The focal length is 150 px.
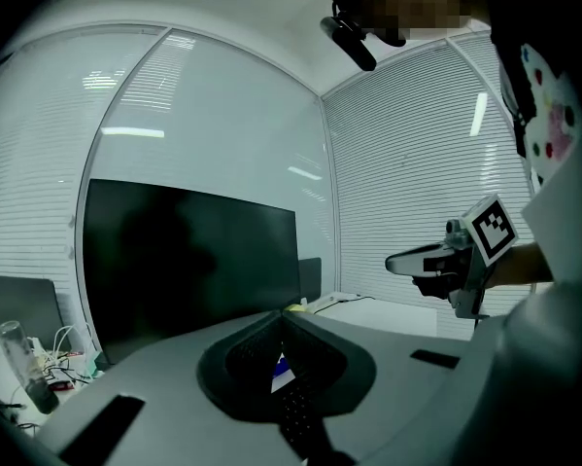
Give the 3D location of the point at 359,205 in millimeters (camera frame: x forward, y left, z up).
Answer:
(896, -442, 176)

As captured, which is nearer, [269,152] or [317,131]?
[269,152]

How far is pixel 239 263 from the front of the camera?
0.376 meters

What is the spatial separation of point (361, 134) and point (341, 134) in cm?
17.2

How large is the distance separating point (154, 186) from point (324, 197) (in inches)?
35.11

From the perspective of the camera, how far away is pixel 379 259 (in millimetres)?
792

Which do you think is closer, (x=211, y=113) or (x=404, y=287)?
(x=211, y=113)

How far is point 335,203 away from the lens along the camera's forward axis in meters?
1.015

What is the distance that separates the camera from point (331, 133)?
1034 mm

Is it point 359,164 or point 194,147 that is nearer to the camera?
point 194,147

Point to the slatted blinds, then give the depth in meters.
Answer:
(411, 166), 0.652 meters

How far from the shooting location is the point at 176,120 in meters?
0.402

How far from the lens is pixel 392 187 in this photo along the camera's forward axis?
2.433ft

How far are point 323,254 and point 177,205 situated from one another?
2.638 feet

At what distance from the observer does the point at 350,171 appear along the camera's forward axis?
3.089 ft

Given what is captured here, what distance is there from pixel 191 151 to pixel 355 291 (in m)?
1.148

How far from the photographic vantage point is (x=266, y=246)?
0.465 metres

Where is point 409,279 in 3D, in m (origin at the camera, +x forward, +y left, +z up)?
(0.654, -0.639, -0.243)
